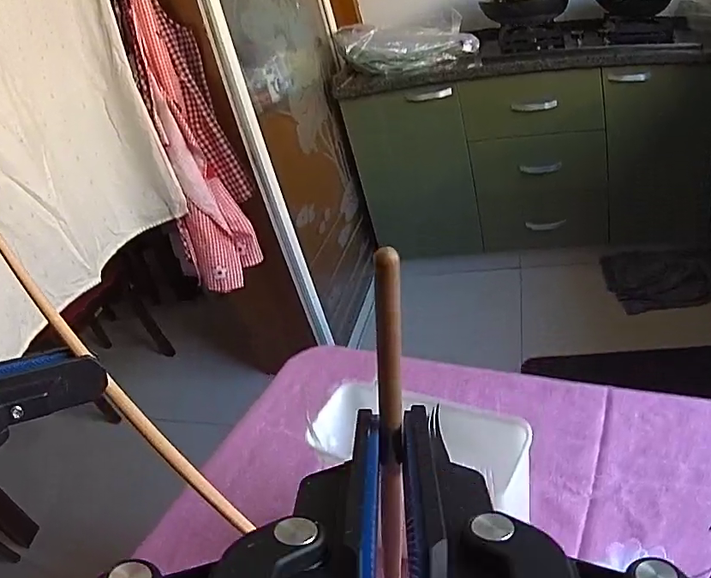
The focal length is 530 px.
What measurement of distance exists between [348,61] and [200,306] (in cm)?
125.0

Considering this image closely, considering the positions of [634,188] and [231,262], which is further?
[634,188]

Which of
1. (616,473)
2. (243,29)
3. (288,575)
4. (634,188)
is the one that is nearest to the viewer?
(288,575)

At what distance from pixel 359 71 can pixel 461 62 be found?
0.354m

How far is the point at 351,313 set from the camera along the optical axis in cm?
179.7

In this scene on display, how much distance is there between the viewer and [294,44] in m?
1.495

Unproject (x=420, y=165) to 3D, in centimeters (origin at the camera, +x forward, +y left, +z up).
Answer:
(178.8, -22.1, 42.8)

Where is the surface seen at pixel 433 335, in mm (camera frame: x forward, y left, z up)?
(1770, -261, -156)

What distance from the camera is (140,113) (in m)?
1.158

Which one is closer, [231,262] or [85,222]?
[85,222]

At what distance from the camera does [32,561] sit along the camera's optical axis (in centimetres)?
131.8

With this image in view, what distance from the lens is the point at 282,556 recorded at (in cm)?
7.3

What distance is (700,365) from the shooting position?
4.239 feet

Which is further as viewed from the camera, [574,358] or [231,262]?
[574,358]

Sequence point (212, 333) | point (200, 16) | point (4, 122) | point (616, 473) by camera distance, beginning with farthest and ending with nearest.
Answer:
point (212, 333) > point (200, 16) > point (4, 122) > point (616, 473)

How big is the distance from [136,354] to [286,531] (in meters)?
2.272

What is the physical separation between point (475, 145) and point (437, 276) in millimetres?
567

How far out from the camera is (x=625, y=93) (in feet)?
4.686

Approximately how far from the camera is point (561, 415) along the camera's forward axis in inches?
19.21

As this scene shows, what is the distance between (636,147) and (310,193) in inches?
42.20

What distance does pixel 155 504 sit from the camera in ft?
4.704

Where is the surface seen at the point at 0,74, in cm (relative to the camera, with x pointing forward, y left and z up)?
(84.0, 73.5, 44.3)

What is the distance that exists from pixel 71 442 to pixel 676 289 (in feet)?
7.471
